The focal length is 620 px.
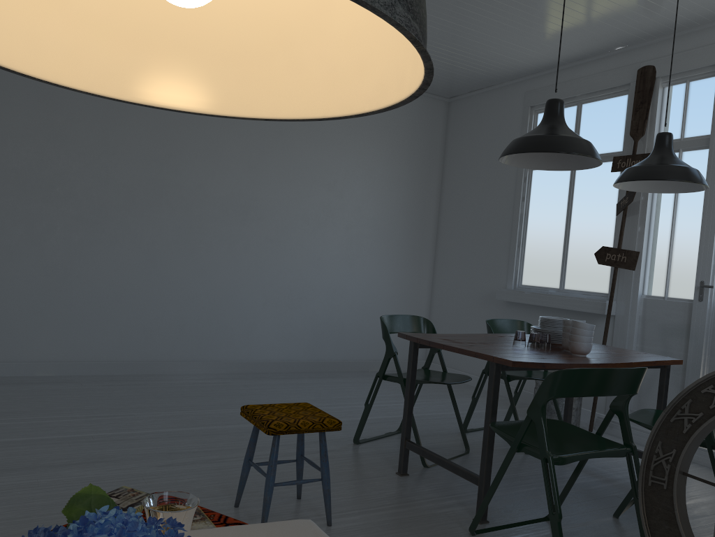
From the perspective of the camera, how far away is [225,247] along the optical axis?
6913 mm

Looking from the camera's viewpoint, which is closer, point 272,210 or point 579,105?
point 579,105

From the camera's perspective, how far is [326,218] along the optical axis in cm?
753

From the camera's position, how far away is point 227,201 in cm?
689

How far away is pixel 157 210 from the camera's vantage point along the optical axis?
6513mm

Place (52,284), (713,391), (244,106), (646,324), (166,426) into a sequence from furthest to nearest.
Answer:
(52,284)
(646,324)
(166,426)
(713,391)
(244,106)

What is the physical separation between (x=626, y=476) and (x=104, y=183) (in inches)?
212

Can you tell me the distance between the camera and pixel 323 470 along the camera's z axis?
10.5 feet

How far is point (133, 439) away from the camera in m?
4.34

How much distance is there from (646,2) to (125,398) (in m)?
5.49

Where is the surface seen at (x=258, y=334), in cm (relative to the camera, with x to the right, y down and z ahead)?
(-115, 64, 719)

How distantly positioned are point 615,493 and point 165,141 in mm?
5278

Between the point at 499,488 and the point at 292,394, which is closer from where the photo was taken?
the point at 499,488

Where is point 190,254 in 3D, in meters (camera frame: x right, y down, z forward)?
(-1.81, -0.27, 6.72)

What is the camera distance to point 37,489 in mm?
3345

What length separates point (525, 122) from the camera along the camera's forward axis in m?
7.08

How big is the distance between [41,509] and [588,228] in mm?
5359

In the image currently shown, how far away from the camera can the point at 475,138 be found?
782 centimetres

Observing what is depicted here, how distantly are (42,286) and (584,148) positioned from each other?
16.6 feet

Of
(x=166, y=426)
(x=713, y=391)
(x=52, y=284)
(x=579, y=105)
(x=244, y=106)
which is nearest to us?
(x=244, y=106)

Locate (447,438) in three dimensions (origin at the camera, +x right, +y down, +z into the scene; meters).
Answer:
(0.74, 1.30, 5.09)

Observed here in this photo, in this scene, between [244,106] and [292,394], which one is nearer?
[244,106]

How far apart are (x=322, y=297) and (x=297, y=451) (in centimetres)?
418
